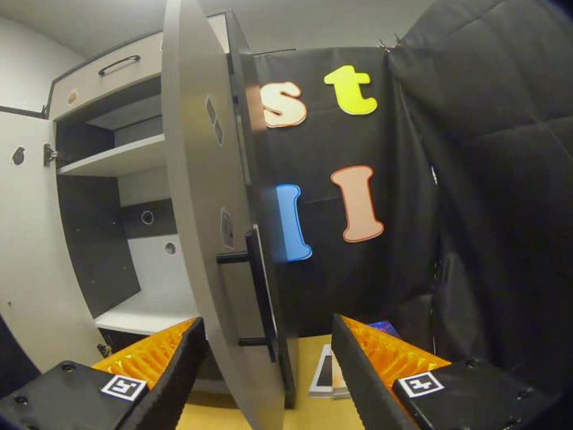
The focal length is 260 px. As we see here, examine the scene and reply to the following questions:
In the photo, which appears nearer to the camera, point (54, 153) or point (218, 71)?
point (218, 71)

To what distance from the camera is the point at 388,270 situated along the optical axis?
0.96 meters

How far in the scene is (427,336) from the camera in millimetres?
843

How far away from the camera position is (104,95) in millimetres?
396

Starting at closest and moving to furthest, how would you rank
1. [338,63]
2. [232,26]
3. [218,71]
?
[218,71]
[232,26]
[338,63]

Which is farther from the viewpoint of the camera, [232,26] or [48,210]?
[48,210]

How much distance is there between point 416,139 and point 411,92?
0.706ft

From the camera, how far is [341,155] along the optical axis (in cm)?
92.5

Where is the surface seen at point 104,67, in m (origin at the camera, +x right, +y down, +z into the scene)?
(-0.418, -0.395, 0.387)

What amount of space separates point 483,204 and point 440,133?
311mm

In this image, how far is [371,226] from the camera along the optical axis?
94.1cm

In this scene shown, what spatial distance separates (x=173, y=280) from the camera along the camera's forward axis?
740mm

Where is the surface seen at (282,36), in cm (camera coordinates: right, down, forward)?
(0.1, -91.6, 89.9)

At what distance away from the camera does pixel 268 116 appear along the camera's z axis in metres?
0.89

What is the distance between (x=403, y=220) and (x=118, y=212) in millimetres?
1022

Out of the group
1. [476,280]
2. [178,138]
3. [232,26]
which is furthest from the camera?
[476,280]

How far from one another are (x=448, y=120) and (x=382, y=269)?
2.218ft

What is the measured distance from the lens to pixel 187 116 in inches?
6.61

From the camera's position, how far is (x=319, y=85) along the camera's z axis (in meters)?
0.91

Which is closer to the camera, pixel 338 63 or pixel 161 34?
pixel 161 34

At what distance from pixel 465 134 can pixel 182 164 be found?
30.86 inches

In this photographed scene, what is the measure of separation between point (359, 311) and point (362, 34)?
144.1 centimetres

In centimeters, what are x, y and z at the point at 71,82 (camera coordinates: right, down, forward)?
(-54.2, -38.8, 38.9)
